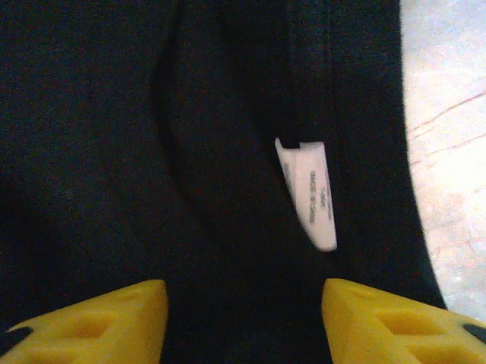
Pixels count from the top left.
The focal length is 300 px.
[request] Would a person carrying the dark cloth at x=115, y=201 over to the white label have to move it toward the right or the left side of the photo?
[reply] Right
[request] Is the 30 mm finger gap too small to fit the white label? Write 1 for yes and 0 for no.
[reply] 0
